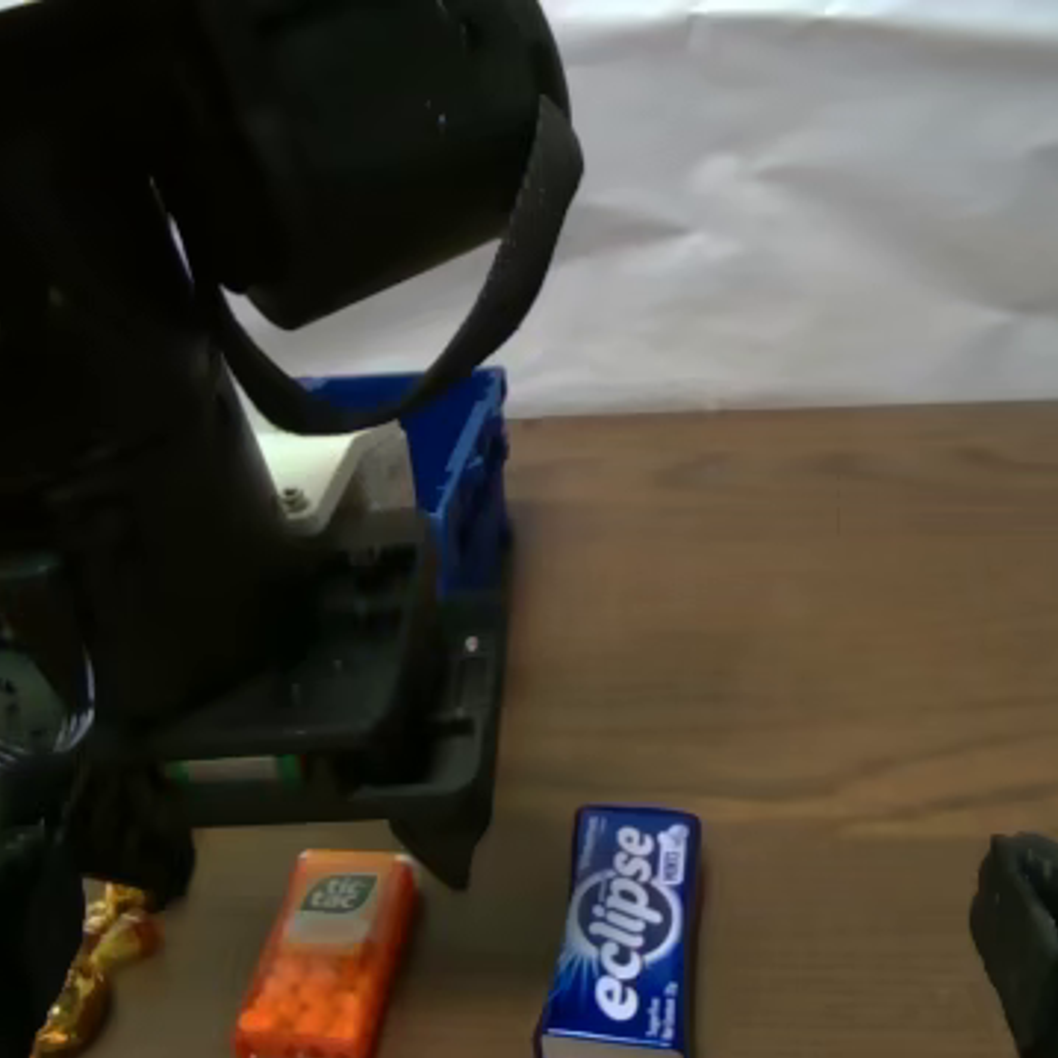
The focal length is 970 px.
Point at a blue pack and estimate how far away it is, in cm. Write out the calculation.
Pixel: (617, 1012)
Endpoints: (568, 932), (694, 939)
Size in the image = √((694 - 568)² + (939 - 932)²) = 126 px
Real size ≈ 3.4 cm
Depth = focal length × real size / size in the image = 970 × 3.4 / 126 = 26.2 cm
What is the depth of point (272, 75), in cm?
14.2
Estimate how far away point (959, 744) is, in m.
0.34
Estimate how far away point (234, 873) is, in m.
0.32
